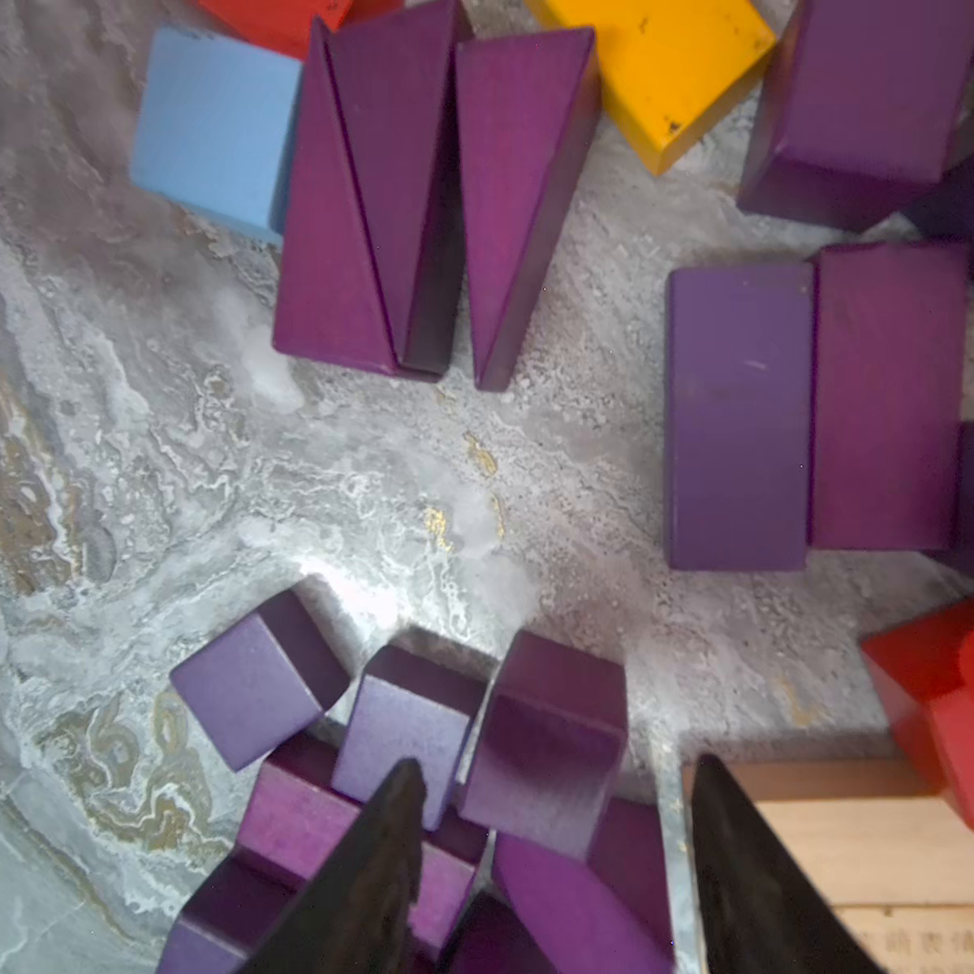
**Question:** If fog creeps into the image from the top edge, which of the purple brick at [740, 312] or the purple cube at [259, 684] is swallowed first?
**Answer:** the purple brick

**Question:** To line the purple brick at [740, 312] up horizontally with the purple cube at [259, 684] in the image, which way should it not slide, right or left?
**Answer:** right

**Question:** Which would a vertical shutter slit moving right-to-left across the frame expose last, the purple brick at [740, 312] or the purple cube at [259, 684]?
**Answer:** the purple cube

